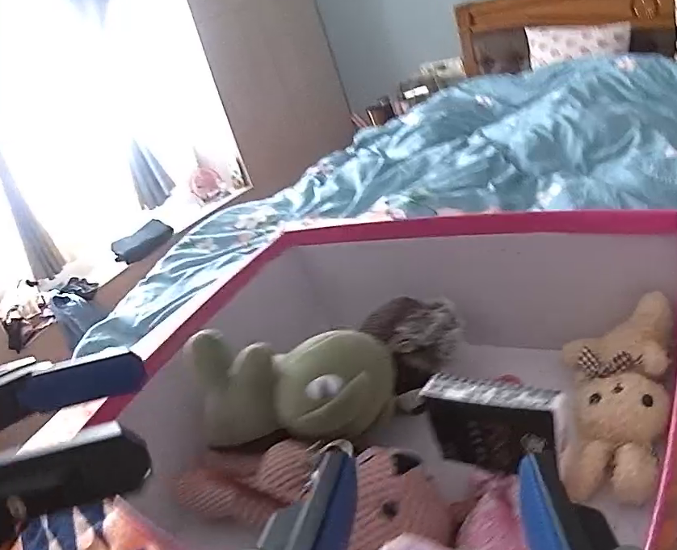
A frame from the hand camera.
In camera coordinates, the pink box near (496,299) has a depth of 31 centimeters.
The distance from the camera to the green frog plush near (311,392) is 25 centimeters.
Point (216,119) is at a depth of 250 centimeters.
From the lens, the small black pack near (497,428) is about 20 centimeters away.
